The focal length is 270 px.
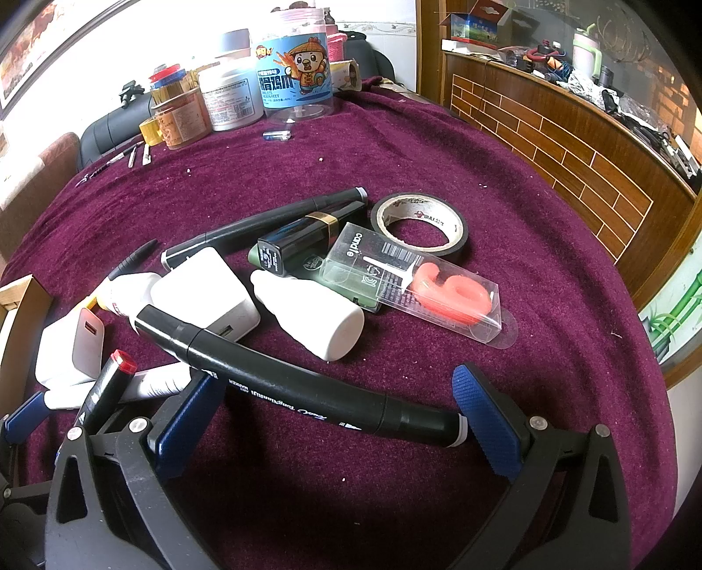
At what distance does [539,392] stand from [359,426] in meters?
0.09

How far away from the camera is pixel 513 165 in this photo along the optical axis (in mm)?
181

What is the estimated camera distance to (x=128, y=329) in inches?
5.31

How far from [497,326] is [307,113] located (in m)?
0.33

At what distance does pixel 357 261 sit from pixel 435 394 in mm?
70

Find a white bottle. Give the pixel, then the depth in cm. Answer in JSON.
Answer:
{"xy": [316, 316], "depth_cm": 10.7}

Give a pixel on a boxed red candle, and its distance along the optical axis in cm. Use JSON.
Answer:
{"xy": [421, 285], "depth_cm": 12.1}

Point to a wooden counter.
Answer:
(571,145)

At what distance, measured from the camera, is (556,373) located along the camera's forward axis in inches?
4.03

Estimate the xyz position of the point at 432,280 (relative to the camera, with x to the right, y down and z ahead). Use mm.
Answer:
(44, -3, 121)

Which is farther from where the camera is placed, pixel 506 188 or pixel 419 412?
pixel 506 188

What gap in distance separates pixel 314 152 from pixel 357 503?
0.28 metres

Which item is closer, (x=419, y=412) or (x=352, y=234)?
(x=419, y=412)

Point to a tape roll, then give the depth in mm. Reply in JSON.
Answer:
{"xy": [419, 224], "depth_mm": 172}

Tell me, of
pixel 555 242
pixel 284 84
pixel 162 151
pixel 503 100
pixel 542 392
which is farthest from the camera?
pixel 503 100

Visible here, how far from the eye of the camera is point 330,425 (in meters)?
0.10

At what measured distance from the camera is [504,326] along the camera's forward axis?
0.12 metres

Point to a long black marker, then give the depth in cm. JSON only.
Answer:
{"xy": [299, 386], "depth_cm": 8.9}

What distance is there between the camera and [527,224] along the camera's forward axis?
166 millimetres

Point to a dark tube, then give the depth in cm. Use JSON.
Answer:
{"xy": [307, 237], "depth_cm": 13.0}

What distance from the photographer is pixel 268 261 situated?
0.411 feet

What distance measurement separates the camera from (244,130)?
318 mm

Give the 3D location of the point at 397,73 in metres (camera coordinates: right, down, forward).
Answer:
(0.347, -1.258, 1.193)
